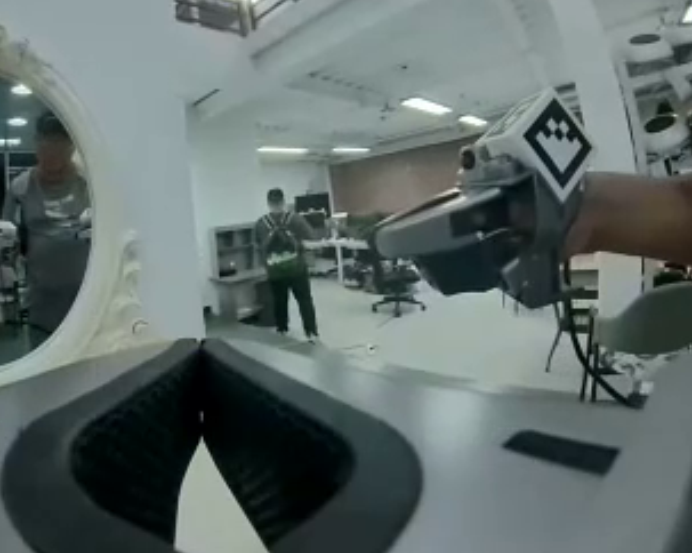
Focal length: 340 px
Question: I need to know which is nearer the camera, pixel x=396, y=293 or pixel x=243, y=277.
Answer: pixel x=243, y=277

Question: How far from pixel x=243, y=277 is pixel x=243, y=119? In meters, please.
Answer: 2.02 metres

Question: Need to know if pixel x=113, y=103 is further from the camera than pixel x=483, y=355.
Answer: nope

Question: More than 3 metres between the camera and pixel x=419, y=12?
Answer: nope

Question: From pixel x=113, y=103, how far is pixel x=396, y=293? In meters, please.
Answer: 4.58 metres

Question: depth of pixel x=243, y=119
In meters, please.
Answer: 3.97 metres

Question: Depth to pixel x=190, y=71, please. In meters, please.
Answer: 2.38 metres

